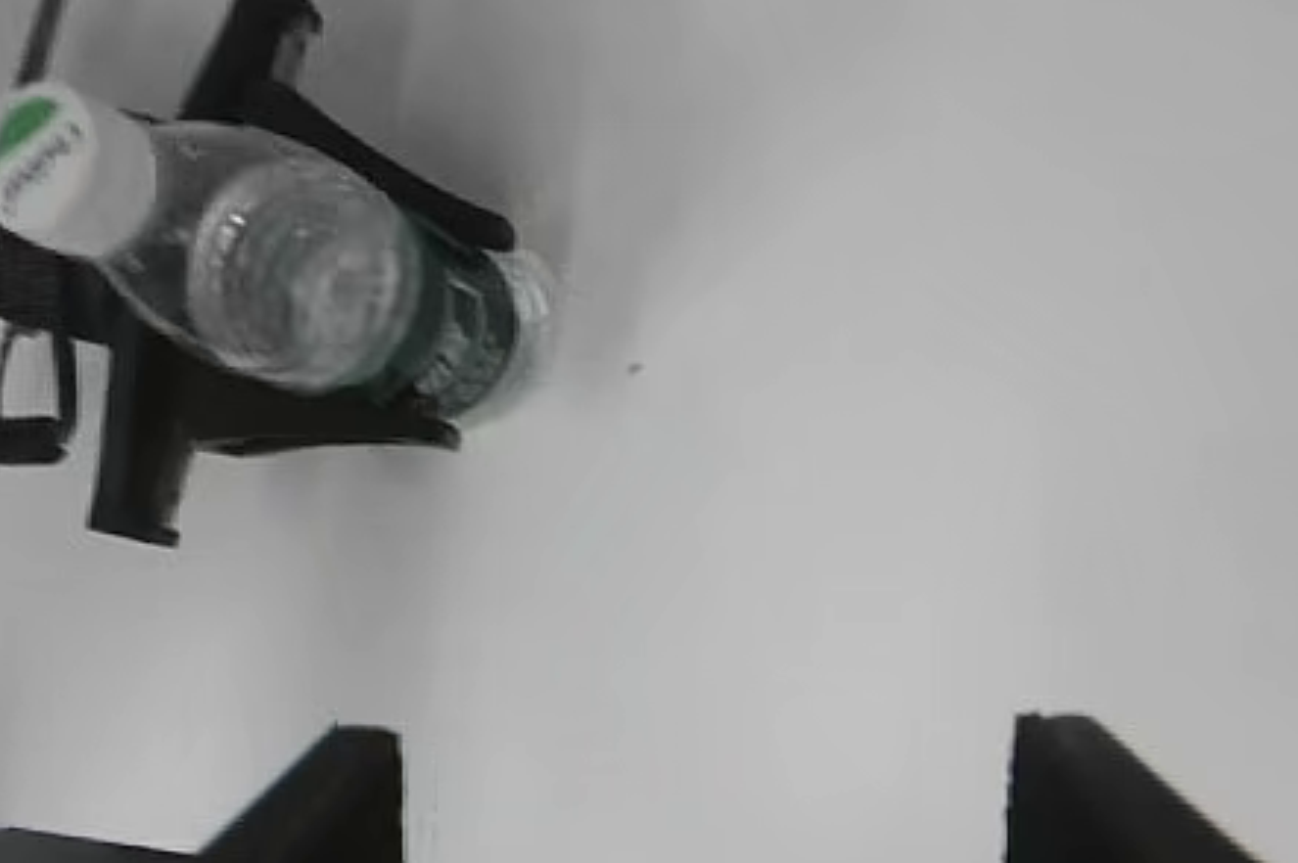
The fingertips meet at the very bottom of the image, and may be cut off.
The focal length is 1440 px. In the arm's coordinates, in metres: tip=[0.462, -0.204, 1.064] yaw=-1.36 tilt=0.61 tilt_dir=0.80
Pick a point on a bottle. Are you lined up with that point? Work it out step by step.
Bottle: pixel (430, 327)
Where the gripper would land if it went straight down: (1072, 685)
Error right in the picture ≈ -0.158 m
Error up in the picture ≈ 0.096 m
Picture right, in the arm's axes = (cos(yaw), sin(yaw)) = (cos(-1.36), sin(-1.36)) = (0.209, -0.978)
Picture up, in the arm's axes = (-sin(yaw), cos(yaw)) = (0.978, 0.209)
Move = error right × picture right + error up × picture up = -0.158 × (0.209, -0.978) + 0.096 × (0.978, 0.209) = (0.061, 0.175) m
Goal = tip + move = (0.462, -0.204) + (0.061, 0.175) = (0.523, -0.029) m
Length of the move = √(0.061² + 0.175²) = 0.185 m
Lined up (within 0.02 m)? 0.185 ≥ 0.02, so no
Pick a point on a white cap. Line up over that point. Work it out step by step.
White cap: pixel (63, 165)
Where the gripper would land if it went straight down: (1072, 685)
Error right in the picture ≈ -0.186 m
Error up in the picture ≈ 0.114 m
Picture right, in the arm's axes = (cos(yaw), sin(yaw)) = (cos(-1.36), sin(-1.36)) = (0.209, -0.978)
Picture up, in the arm's axes = (-sin(yaw), cos(yaw)) = (0.978, 0.209)
Move = error right × picture right + error up × picture up = -0.186 × (0.209, -0.978) + 0.114 × (0.978, 0.209) = (0.073, 0.206) m
Goal = tip + move = (0.462, -0.204) + (0.073, 0.206) = (0.535, 0.002) m
Length of the move = √(0.073² + 0.206²) = 0.219 m
Lined up before the move (within 0.02 m)? 0.219 ≥ 0.02, so no
